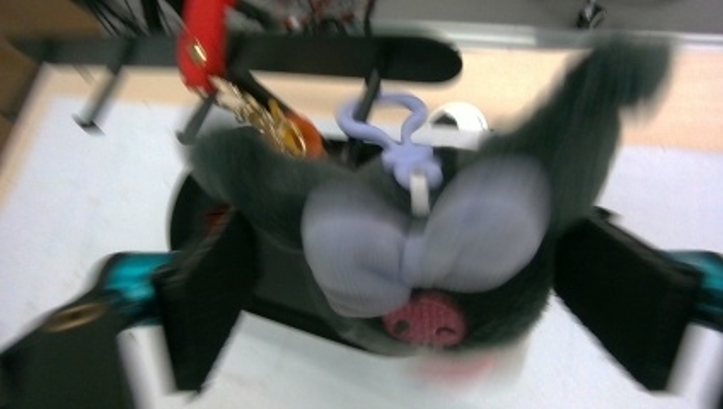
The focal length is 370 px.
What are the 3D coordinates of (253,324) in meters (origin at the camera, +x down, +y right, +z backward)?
(0.103, -0.092, -0.317)

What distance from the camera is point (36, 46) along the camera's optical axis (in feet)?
0.648

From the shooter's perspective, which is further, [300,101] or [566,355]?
[300,101]

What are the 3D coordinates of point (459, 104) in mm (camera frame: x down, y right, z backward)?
(-88, 88, -330)

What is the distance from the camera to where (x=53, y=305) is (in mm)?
406

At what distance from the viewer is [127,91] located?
18.15 inches

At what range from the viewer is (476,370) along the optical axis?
0.829 feet

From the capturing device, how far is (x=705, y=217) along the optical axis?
234 millimetres

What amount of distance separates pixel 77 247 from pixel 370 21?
1069 millimetres

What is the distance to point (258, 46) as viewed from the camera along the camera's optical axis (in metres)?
0.137

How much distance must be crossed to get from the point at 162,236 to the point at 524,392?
350 millimetres

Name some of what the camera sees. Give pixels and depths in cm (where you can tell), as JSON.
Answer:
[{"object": "black hanging bar", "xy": [341, 55], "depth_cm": 12.3}, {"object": "lilac plastic clip", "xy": [387, 128]}, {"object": "red-tagged keychain", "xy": [205, 43], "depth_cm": 13.3}, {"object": "plush keychain", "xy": [427, 247]}]

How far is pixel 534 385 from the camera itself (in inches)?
9.40

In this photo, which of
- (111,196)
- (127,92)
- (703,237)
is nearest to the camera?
(703,237)

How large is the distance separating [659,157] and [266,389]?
0.337 m

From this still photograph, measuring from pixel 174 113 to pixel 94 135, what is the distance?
129 millimetres

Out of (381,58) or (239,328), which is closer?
(381,58)

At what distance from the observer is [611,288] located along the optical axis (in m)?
0.075
